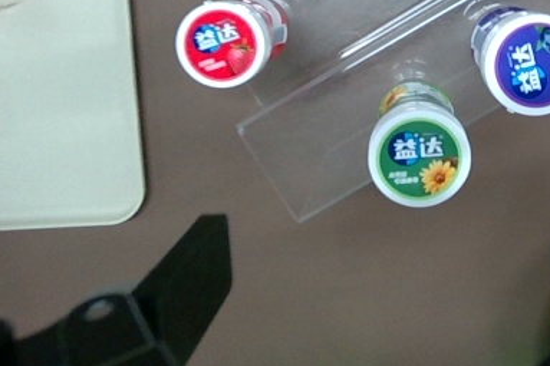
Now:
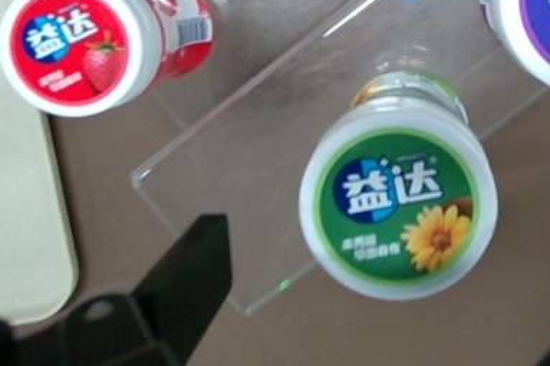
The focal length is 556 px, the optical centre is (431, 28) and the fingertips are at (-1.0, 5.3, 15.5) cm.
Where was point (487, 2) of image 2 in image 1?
[476, 49]
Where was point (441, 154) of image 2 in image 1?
[445, 134]
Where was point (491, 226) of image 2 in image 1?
[466, 174]
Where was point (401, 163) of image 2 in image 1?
[424, 136]
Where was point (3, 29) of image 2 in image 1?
[181, 28]
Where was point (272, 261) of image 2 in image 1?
[318, 191]
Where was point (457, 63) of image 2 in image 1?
[443, 74]
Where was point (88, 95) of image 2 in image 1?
[227, 75]
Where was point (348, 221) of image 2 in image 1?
[393, 163]
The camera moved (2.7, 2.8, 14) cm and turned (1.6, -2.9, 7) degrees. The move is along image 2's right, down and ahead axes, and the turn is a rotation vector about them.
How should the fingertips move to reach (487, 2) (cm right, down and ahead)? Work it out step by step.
Match in image 1: (476, 49)
Lens distortion: small
With the camera's turn undone = (476, 49) rotated by (-1.6, 2.9, -7) degrees = (508, 57)
Parallax in y = 57 - 2 = 55 px
Pixels from centre = 57 - 28 = 29 px
Depth = (focal length · move down - pixels from centre · move ahead) / parallax = (556 · 2.8 - 29 · 14) / 55 = (1556.8 - 406) / 55 = 1150.8 / 55 = 20.9 cm
Right of the camera = (x - centre x) · depth / focal length = (487 - 431) · 20.9 / 556 = 2.1 cm
Down from the camera = (y - centre y) · depth / focal length = (2 - 28) · 20.9 / 556 = -1.0 cm
From the fingertips = (right, down, depth) - fingertips = (2.1, -1.0, 20.9) - (-1.0, 5.3, 15.5) = (3.1, -6.3, 5.4) cm
If I closed now, would that point be between the fingertips? no
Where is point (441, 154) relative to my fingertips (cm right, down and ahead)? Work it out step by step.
Match in image 1: (445, 134)
Lens distortion: small
With the camera's turn undone = (445, 134) rotated by (-1.6, 2.9, -7) degrees = (487, 146)
Parallax in x = 487 - 441 = 46 px
Pixels from centre = 487 - 431 = 56 px
Depth = (focal length · move right - pixels from centre · move ahead) / parallax = (556 · 2.7 - 56 · 14) / 46 = (1501.2 - 784) / 46 = 717.2 / 46 = 15.6 cm
Right of the camera = (x - centre x) · depth / focal length = (441 - 431) · 15.6 / 556 = 0.3 cm
Down from the camera = (y - centre y) · depth / focal length = (154 - 28) · 15.6 / 556 = 3.5 cm
From the fingertips = (right, down, depth) - fingertips = (0.3, 3.5, 15.6) - (-1.0, 5.3, 15.5) = (1.3, -1.8, 0.1) cm
If I closed now, would that point be between the fingertips? maybe
